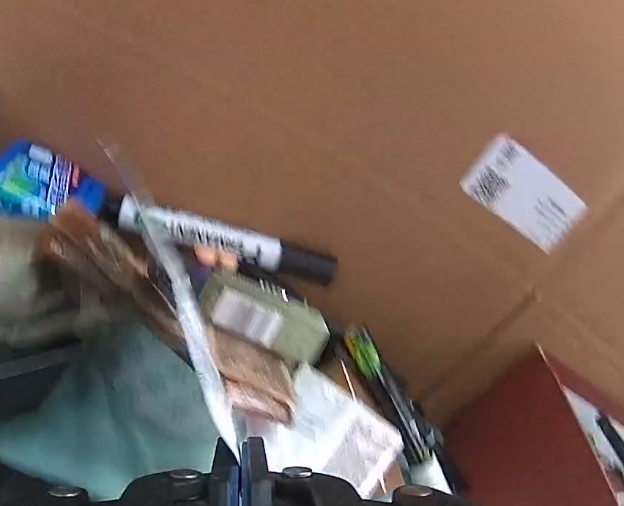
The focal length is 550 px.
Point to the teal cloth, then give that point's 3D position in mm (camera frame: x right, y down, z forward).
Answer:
(119,408), at (-86, 69, 225)

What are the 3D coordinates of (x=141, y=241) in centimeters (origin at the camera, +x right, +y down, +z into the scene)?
(-8.7, -0.7, 27.0)

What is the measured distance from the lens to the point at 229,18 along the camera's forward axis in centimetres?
23.4

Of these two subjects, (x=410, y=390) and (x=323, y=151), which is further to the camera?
(x=410, y=390)

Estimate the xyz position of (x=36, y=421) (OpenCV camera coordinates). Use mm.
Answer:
(-111, 67, 191)

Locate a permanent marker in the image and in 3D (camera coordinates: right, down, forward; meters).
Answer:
[225, 245], at (-0.045, -0.004, 0.281)

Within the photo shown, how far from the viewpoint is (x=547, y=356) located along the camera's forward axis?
365 mm

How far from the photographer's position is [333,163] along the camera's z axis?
27.8 cm

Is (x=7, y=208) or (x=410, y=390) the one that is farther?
(x=410, y=390)

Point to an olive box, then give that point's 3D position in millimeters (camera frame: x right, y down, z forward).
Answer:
(265,318), at (-22, 31, 253)

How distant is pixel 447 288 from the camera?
12.86 inches

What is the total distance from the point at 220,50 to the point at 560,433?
0.291 meters

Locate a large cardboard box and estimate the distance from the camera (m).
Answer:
(324, 6), 0.235 m

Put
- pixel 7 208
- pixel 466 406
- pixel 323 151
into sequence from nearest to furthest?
pixel 7 208 → pixel 323 151 → pixel 466 406

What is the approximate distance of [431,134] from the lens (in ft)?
0.893

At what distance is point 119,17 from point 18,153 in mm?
82

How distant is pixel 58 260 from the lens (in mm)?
177

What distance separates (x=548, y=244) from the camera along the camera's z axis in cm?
31.4

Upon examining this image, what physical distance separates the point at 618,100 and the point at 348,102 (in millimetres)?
157

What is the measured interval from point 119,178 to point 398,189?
14.7 centimetres

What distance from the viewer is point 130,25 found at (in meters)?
0.230
